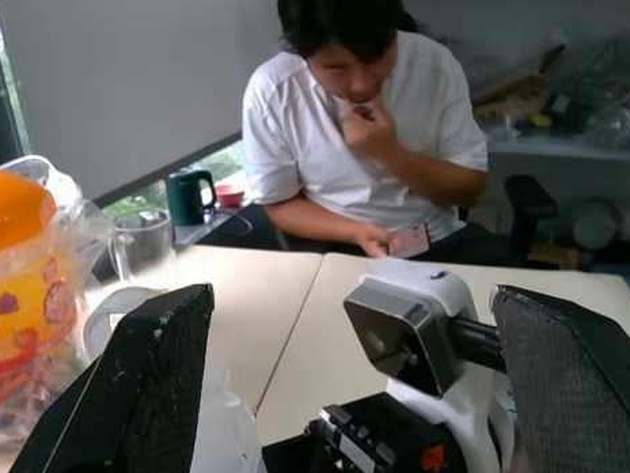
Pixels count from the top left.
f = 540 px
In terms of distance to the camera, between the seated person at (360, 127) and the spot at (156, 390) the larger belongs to the seated person at (360, 127).
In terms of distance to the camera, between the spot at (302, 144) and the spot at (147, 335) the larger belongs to the spot at (302, 144).
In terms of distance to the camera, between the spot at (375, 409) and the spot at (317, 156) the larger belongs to the spot at (317, 156).
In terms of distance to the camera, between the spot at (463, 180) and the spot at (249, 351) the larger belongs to the spot at (463, 180).
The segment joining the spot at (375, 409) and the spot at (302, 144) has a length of 89 cm.
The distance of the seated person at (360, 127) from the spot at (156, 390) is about 95 cm.
